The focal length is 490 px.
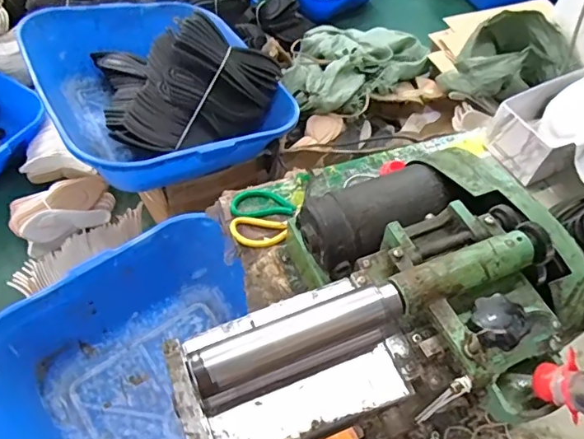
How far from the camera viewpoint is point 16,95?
67.23 inches

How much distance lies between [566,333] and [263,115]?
33.81 inches

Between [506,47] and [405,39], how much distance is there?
0.330 metres

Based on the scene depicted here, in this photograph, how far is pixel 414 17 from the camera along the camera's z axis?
2313 millimetres

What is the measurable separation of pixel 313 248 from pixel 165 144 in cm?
61.6

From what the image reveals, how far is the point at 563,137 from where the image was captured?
826 mm

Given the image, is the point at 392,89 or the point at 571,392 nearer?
the point at 571,392

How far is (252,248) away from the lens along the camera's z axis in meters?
0.732

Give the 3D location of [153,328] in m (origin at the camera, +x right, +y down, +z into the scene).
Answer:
(-0.277, 0.217, 0.959)

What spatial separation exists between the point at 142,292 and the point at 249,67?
0.557 metres

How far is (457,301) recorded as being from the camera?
45.3 cm

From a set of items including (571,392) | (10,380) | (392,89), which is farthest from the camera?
(392,89)

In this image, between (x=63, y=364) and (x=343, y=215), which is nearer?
(x=343, y=215)

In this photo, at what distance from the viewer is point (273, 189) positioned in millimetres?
798

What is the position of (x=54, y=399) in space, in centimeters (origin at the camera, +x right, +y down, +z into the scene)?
(-42.3, 32.0, 84.8)

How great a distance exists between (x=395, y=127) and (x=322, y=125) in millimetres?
274

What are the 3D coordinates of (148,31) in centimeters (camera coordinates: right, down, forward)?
(-40.2, -52.6, 135.2)

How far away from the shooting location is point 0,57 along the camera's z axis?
1.659 m

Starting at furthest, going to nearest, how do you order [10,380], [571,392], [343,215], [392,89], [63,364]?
1. [392,89]
2. [63,364]
3. [10,380]
4. [343,215]
5. [571,392]

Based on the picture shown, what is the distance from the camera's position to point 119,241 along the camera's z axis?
132.1 cm

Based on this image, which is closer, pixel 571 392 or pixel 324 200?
pixel 571 392

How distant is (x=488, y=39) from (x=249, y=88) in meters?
0.663

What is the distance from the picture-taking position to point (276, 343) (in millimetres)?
388
